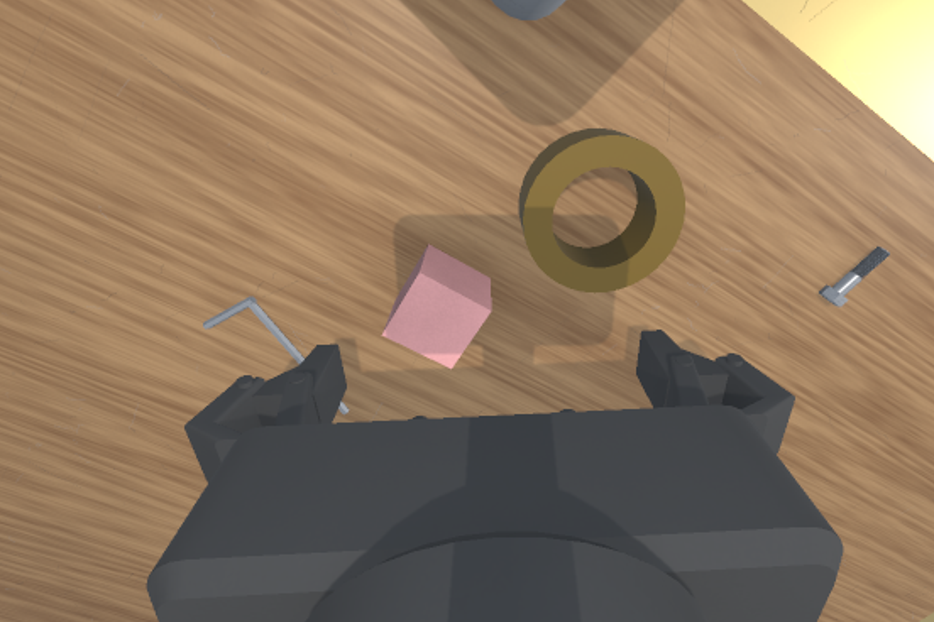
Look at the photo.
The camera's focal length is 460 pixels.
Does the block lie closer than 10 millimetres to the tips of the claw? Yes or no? No
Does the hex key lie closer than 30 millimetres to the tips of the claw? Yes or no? No
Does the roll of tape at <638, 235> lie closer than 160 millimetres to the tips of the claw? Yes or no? Yes
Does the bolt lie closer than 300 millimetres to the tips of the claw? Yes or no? Yes
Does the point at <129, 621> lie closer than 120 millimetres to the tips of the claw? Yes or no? No
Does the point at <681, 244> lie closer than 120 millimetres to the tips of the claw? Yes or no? Yes
